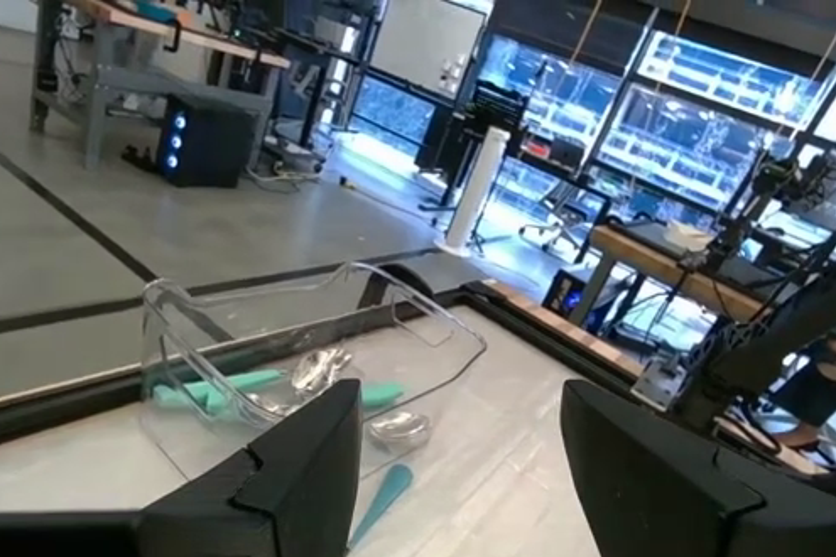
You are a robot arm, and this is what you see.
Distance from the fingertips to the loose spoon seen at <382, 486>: 0.36 m.
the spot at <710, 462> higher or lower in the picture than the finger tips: Lower.
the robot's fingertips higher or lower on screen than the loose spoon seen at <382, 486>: Higher.
